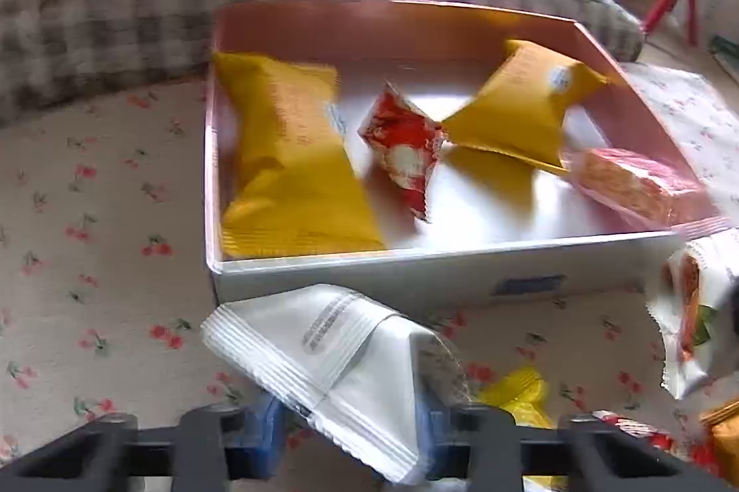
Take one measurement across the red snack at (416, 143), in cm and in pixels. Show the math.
Actual size ~ 3.3 cm
Opposite edges: (382, 167), (440, 128)
Size in the image = sqrt((440 - 382)**2 + (167 - 128)**2) = 70 px
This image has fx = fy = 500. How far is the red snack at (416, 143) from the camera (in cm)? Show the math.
Depth = focal length * actual size / size in the image = 500 * 3.3 / 70 = 23.6 cm
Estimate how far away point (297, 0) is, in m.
0.27
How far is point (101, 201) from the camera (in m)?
0.23
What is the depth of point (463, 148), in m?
0.27
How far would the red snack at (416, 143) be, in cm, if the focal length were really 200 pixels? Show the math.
Depth = focal length * actual size / size in the image = 200 * 3.3 / 70 = 9.4 cm
